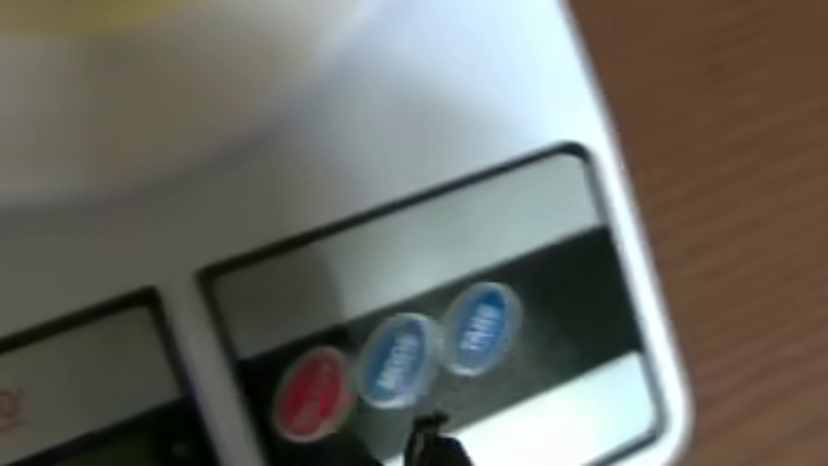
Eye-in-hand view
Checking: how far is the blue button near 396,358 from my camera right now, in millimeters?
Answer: From the viewpoint of this photo, the blue button near 396,358 is 122 millimeters away.
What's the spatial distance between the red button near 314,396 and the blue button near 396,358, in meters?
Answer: As the crow flies, the red button near 314,396 to the blue button near 396,358 is 0.014 meters.
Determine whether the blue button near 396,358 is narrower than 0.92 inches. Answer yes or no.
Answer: Yes
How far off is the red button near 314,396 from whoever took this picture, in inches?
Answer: The red button near 314,396 appears at a camera distance of 4.7 inches.
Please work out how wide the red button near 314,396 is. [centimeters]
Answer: The estimated width of the red button near 314,396 is 1.2 centimeters.
